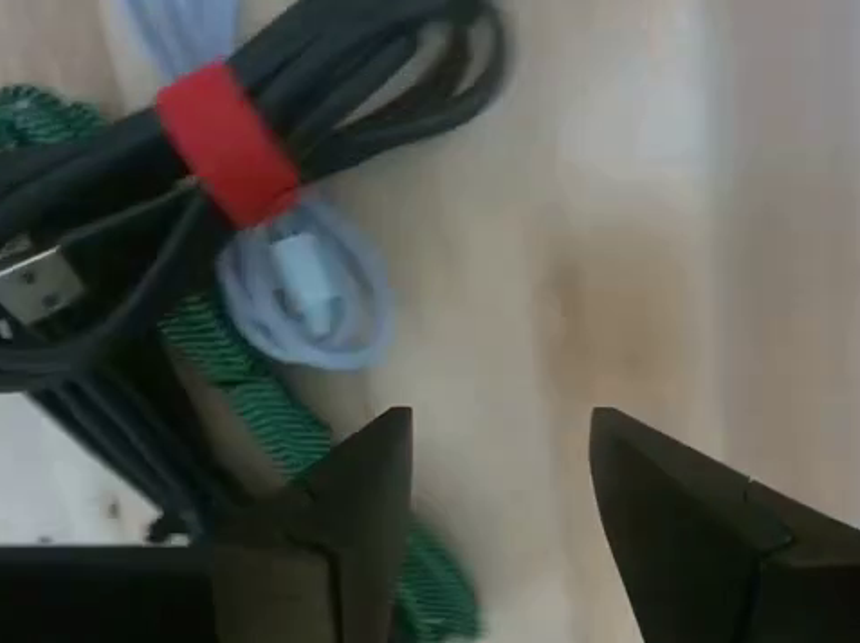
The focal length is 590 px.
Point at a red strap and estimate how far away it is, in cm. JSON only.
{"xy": [222, 137], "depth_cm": 9.8}
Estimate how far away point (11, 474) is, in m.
0.157
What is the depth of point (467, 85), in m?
0.121
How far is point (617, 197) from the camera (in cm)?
13.8
